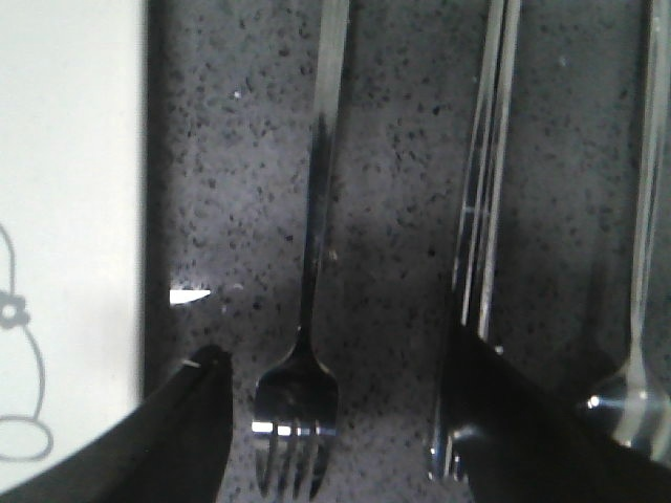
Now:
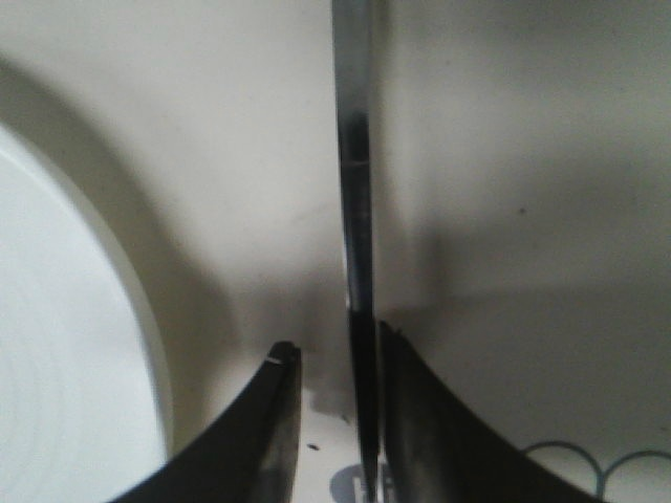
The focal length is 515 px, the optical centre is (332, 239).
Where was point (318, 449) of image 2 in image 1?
out of view
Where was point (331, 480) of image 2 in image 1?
out of view
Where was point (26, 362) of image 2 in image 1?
out of view
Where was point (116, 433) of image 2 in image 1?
out of view
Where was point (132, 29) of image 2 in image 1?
out of view
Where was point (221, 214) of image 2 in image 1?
out of view
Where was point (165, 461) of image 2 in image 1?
on the gripper
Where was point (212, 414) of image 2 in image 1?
on the gripper
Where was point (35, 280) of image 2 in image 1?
out of view
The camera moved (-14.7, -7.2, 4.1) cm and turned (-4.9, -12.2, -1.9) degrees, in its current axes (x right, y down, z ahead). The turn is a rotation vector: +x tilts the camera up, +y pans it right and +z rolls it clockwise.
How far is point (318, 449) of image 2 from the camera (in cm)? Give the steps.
Match in image 1: out of view, so can't triangulate
Depth by eye ≈ 13.7 cm
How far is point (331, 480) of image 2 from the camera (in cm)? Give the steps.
Match in image 1: out of view, so can't triangulate
Depth by eye ≈ 13.8 cm
